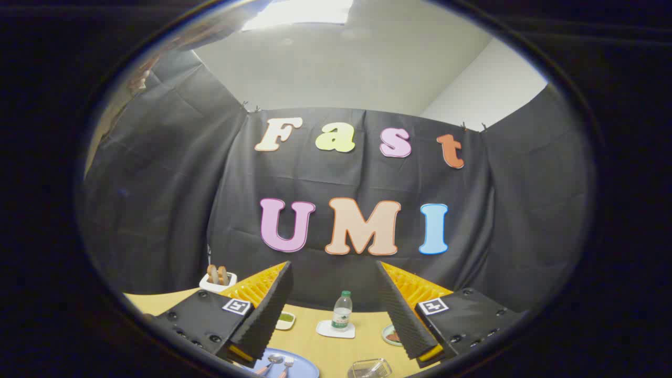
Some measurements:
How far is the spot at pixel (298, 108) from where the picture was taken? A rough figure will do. About 1.23 m
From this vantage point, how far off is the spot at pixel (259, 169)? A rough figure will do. About 0.99 m
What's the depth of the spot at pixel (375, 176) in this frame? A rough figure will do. About 0.93 m
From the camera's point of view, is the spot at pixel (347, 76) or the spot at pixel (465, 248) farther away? The spot at pixel (347, 76)
